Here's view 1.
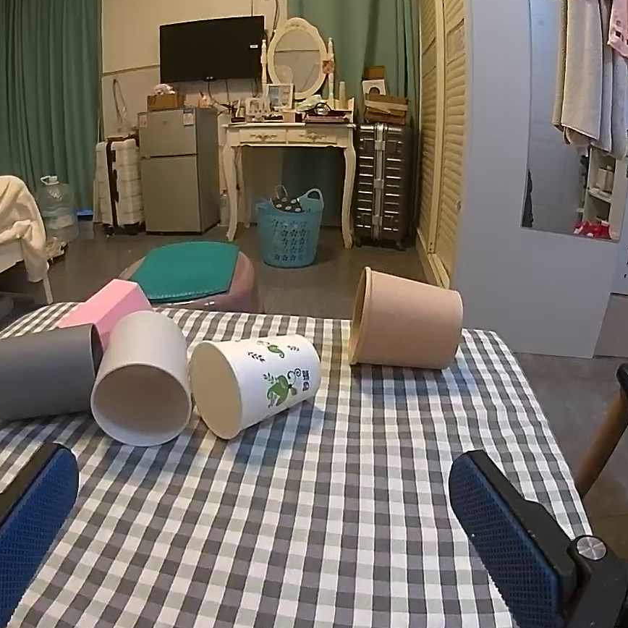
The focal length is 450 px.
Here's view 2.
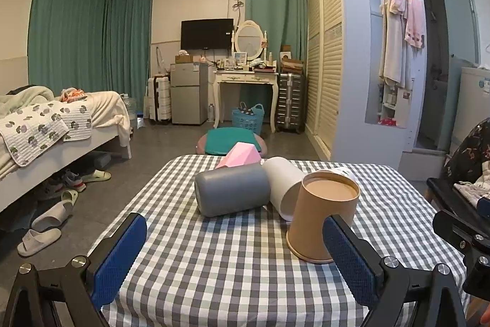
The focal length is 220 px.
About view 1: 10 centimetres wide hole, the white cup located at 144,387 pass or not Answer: yes
